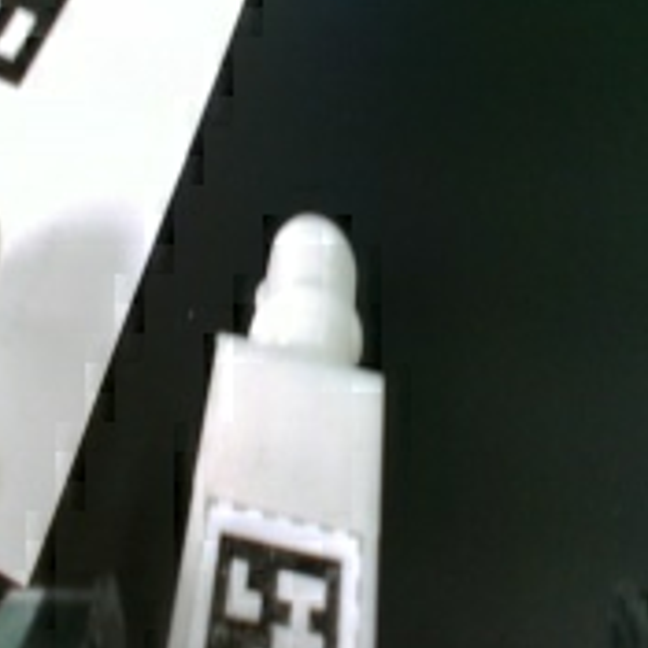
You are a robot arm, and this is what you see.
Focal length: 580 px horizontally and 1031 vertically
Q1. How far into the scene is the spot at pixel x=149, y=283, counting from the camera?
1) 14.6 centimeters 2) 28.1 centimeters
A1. 1

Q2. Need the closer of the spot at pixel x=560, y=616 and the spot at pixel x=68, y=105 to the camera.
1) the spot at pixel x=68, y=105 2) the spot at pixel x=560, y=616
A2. 2

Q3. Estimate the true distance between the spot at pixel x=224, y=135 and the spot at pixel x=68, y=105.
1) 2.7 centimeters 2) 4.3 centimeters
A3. 2

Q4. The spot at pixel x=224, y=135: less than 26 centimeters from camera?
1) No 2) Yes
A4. 2

